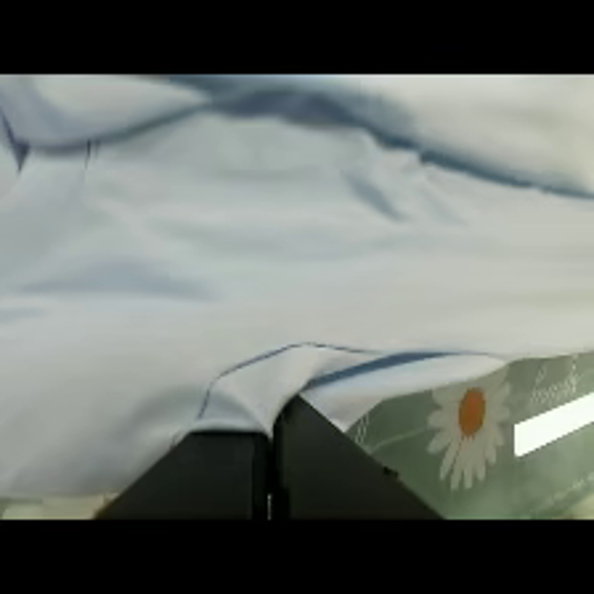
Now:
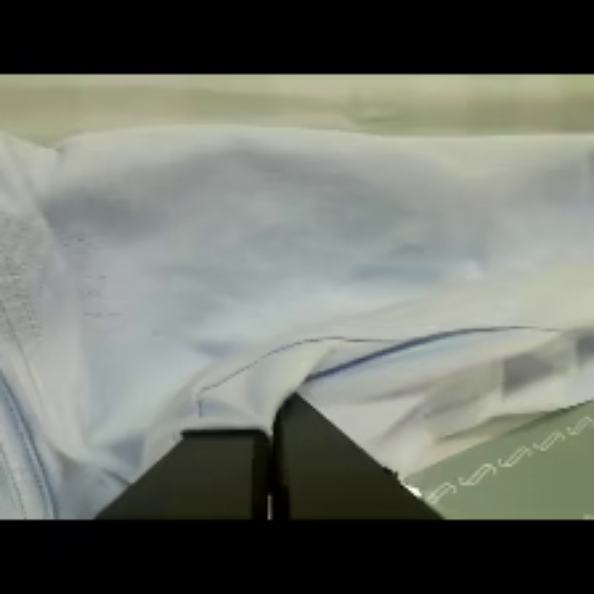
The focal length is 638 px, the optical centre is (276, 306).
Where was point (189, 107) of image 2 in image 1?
out of view
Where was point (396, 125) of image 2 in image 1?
out of view
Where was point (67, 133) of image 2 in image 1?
out of view
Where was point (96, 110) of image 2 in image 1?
out of view
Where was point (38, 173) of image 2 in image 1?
out of view
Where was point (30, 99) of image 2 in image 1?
out of view
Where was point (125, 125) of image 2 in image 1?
out of view
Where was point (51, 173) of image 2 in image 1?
out of view
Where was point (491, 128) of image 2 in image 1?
out of view
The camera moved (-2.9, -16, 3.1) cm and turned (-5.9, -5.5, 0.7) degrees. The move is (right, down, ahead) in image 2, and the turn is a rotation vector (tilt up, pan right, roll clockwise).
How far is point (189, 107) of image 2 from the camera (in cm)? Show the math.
Match in image 1: out of view, so can't triangulate
Estimated depth: about 23.2 cm
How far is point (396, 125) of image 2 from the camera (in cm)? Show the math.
Match in image 1: out of view, so can't triangulate
Estimated depth: about 28.9 cm
